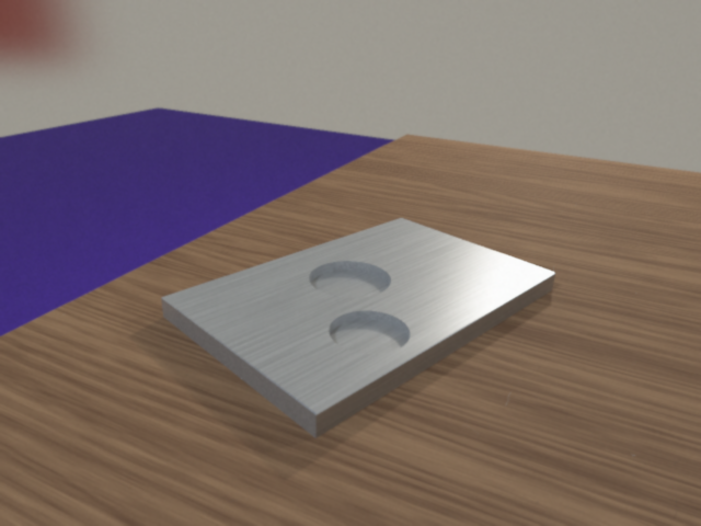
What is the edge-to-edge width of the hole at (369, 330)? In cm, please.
4.4
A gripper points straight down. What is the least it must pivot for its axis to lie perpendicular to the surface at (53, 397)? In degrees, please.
0
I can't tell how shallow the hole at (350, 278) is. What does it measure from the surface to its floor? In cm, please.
0.7
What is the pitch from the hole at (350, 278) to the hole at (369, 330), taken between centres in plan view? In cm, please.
6.4
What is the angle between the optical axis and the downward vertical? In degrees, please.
65
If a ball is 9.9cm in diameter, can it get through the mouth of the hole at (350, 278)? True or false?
False
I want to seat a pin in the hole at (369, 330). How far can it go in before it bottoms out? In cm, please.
0.6
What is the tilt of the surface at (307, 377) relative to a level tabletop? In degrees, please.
0
